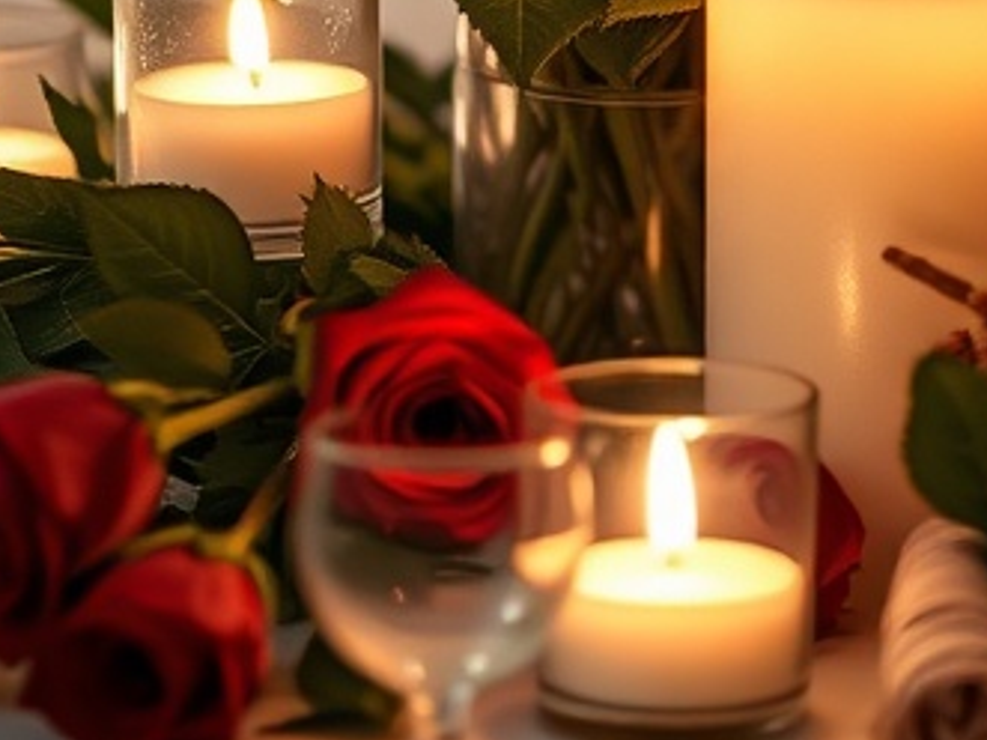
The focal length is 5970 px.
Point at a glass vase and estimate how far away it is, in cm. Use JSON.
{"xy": [582, 201], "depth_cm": 133.5}
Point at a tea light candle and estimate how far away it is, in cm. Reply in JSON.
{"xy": [678, 613], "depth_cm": 117.1}
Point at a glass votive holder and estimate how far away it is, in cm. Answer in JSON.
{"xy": [248, 52], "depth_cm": 133.6}
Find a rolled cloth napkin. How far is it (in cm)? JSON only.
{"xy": [958, 663], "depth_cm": 115.3}
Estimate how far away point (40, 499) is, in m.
1.140
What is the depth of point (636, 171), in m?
1.328
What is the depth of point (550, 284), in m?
1.345
